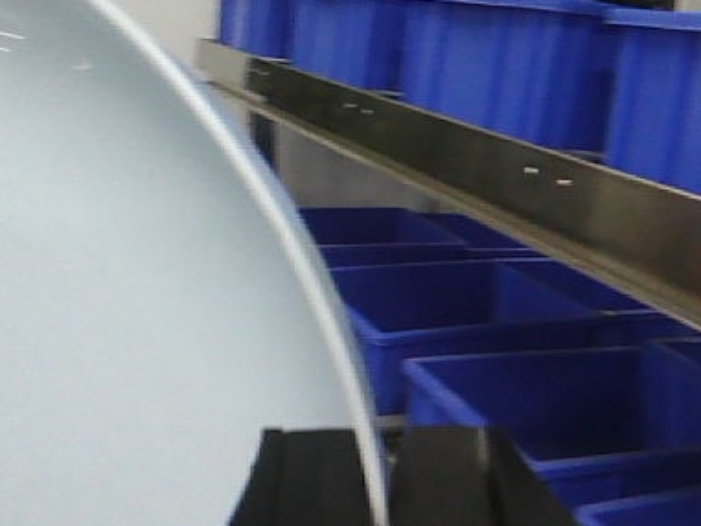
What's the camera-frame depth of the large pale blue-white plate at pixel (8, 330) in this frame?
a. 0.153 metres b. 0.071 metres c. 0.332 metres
a
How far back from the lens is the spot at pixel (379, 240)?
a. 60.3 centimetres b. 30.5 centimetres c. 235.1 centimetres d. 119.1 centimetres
c
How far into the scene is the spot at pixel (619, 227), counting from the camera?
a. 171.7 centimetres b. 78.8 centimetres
b
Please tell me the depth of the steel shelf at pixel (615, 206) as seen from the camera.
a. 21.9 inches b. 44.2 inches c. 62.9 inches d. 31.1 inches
d
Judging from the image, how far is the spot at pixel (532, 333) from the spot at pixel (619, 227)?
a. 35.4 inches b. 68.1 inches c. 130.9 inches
a
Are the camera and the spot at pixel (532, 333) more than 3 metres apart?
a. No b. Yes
a
